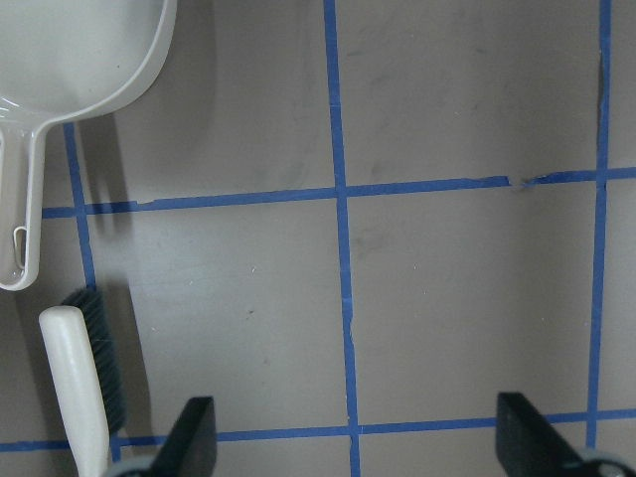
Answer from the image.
Would the gripper have to move left or right to meet the white brush handle at 65,333?
Answer:
left
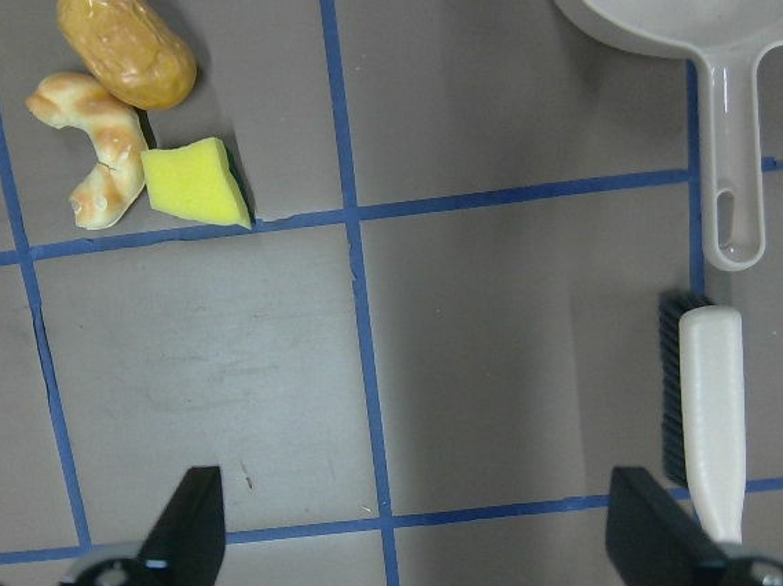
Would the gripper have to move left or right to meet the white brush handle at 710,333?
Answer:
right
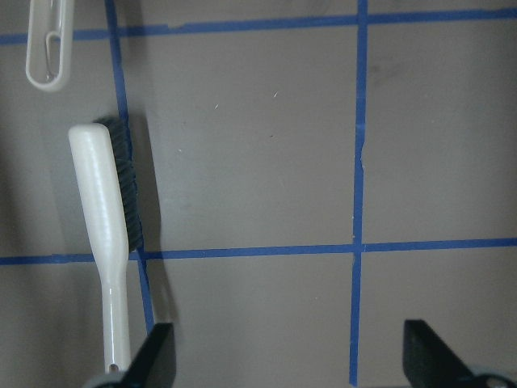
Would the gripper have to move left or right to meet the white brush handle at 90,143?
Answer:
left
